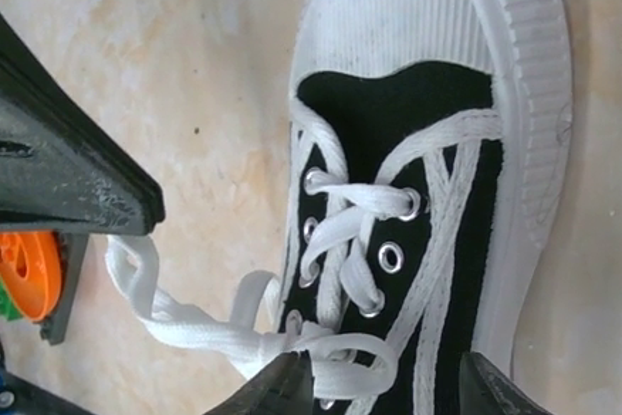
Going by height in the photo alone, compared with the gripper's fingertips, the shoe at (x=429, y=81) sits higher.
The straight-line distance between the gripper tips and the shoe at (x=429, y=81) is 7.3 cm.
